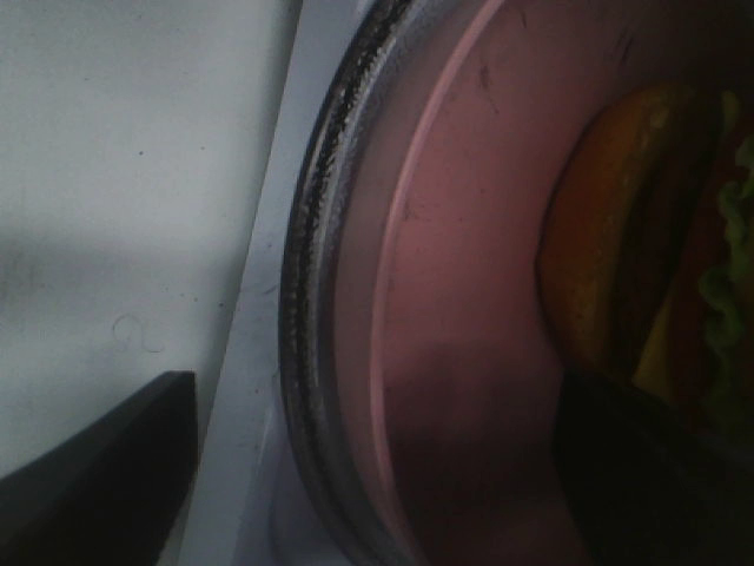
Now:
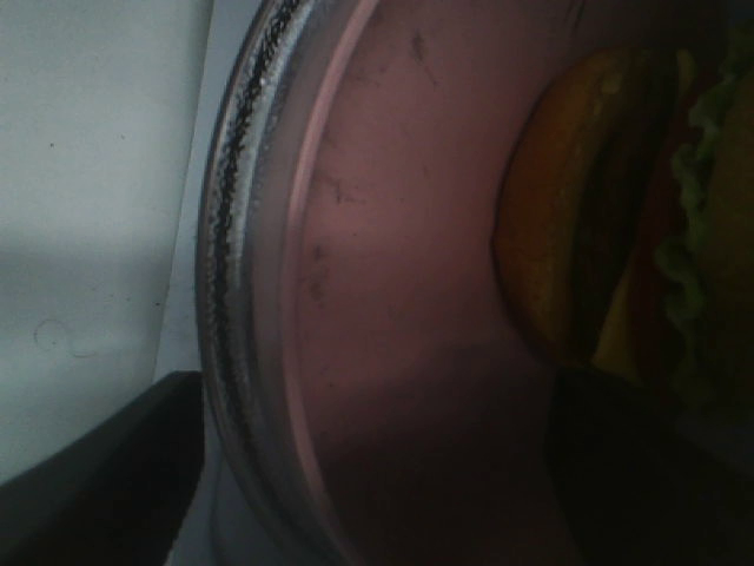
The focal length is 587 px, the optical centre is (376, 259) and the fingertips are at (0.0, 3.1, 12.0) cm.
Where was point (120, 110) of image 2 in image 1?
[202, 122]
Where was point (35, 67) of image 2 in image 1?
[131, 80]
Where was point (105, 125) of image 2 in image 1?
[188, 136]
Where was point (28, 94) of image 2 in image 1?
[123, 105]
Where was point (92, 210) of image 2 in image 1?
[171, 215]
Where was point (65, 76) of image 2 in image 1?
[155, 88]
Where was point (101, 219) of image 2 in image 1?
[179, 224]
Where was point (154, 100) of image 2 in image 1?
[232, 115]
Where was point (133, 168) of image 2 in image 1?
[210, 177]
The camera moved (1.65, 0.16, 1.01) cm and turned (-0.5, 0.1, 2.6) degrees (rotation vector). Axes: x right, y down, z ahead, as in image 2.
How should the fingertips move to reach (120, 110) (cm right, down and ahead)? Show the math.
Same point in image 1: (202, 122)
Lens distortion: small
Without the rotation = (202, 122) rotated by (0.5, -0.1, -2.6) degrees = (194, 125)
Parallax in x = 194 - 120 = 74 px
Pixels from centre = 194 - 376 = -182 px
Depth = (focal length × move right - pixels from centre × move ahead) / parallax = (587 × 1.65 - (-182) × 1.01) / 74 = (968.55 - (-183.82)) / 74 = 1152.37 / 74 = 15.6 cm
Right of the camera = (x - centre x) × depth / focal length = (120 - 376) × 15.6 / 587 = -6.8 cm
Down from the camera = (y - centre y) × depth / focal length = (110 - 259) × 15.6 / 587 = -4.0 cm
From the fingertips = (right, down, depth) - fingertips = (-6.8, -4.0, 15.6) - (0.0, 3.1, 12.0) = (-6.8, -7.1, 3.6) cm
Between the fingers? no
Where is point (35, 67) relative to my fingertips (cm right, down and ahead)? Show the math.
Same point in image 1: (131, 80)
Lens distortion: small
Without the rotation = (131, 80) rotated by (0.5, -0.1, -2.6) degrees = (121, 86)
Parallax in x = 121 - 35 = 86 px
Pixels from centre = 121 - 376 = -255 px
Depth = (focal length × move right - pixels from centre × move ahead) / parallax = (587 × 1.65 - (-255) × 1.01) / 86 = (968.55 - (-257.55)) / 86 = 1226.1 / 86 = 14.3 cm
Right of the camera = (x - centre x) × depth / focal length = (35 - 376) × 14.3 / 587 = -8.3 cm
Down from the camera = (y - centre y) × depth / focal length = (67 - 259) × 14.3 / 587 = -4.7 cm
From the fingertips = (right, down, depth) - fingertips = (-8.3, -4.7, 14.3) - (0.0, 3.1, 12.0) = (-8.3, -7.8, 2.3) cm
Between the fingers? no
